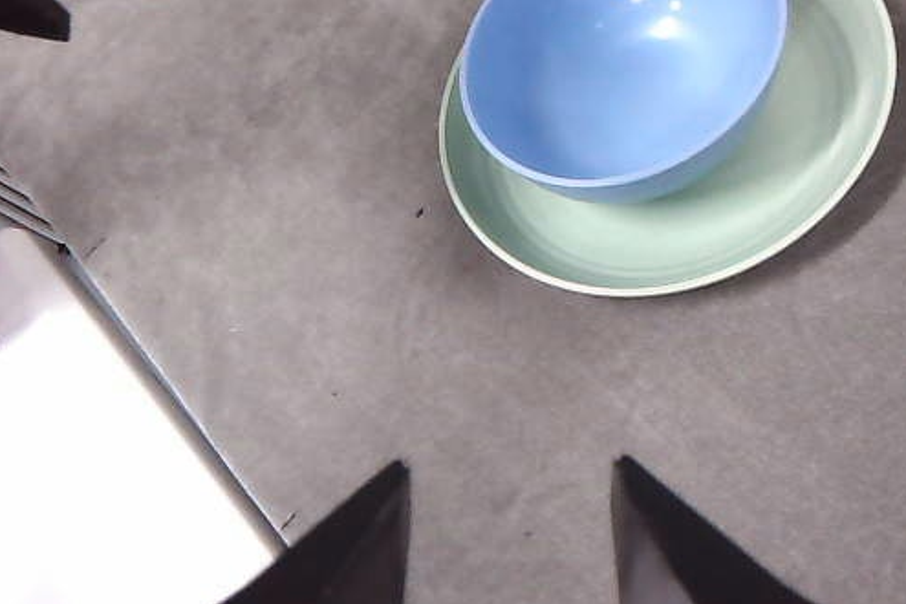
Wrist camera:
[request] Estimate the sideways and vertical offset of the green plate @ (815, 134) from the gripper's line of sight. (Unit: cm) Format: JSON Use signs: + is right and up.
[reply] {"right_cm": 12.9, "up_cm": 0.6}
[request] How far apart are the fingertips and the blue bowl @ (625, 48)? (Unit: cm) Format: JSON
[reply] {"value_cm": 31.1}
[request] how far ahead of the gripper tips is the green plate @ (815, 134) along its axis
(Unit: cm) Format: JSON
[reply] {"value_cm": 24.4}
